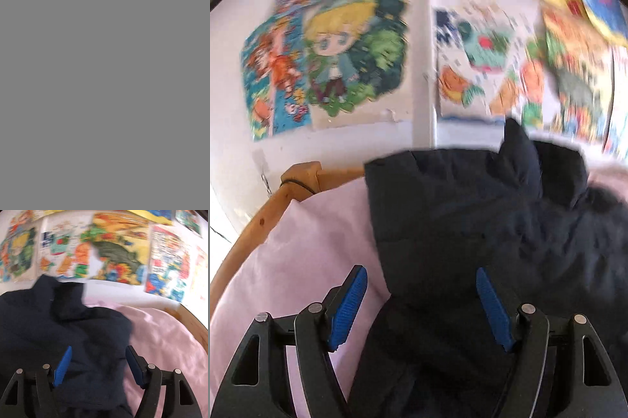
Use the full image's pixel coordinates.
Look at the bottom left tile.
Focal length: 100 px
camera to the pink sheet located at (164, 338) distance pls
Give it in cm.
=> 22.8
camera to pixel (137, 316) distance pls
Give it in cm.
=> 33.2
camera to pixel (153, 339) distance pls
Give it in cm.
=> 23.5
